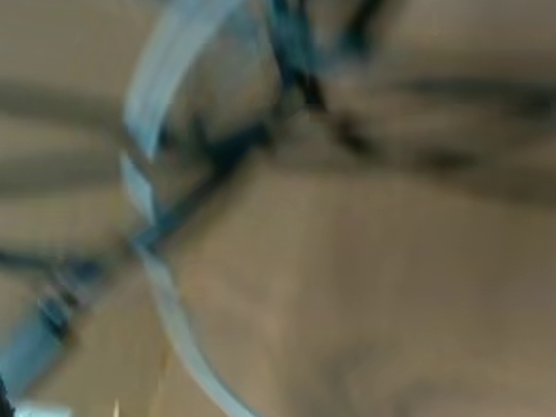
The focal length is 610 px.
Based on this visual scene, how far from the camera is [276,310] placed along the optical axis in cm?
59.5

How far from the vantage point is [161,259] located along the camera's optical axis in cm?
91.3

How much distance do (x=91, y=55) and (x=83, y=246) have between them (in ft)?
0.879

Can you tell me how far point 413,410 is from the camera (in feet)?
1.183

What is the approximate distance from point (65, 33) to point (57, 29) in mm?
11

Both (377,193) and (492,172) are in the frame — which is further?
(377,193)

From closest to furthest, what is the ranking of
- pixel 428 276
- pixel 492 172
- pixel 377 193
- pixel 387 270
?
pixel 492 172 → pixel 428 276 → pixel 387 270 → pixel 377 193

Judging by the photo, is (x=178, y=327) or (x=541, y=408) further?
(x=178, y=327)

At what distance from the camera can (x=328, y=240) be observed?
1.759 feet

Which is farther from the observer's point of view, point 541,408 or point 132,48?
point 132,48

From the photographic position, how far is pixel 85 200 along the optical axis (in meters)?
0.872

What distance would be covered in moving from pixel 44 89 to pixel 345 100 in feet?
1.531

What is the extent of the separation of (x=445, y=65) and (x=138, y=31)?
0.568m

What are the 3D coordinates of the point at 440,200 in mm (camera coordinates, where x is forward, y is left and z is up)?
(400, -107, 5)

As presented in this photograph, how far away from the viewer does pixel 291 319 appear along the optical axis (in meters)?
0.556

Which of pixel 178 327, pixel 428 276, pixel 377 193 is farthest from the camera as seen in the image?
pixel 178 327

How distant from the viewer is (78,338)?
0.877m

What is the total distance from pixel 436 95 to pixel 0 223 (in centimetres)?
63.6

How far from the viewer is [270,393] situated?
1.810ft

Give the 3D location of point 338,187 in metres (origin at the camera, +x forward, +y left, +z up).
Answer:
(0.553, -0.055, 0.019)

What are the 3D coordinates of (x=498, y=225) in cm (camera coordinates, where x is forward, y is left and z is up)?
(34.0, -12.4, -1.0)

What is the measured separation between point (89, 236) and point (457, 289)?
63.9cm

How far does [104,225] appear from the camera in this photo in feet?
2.895
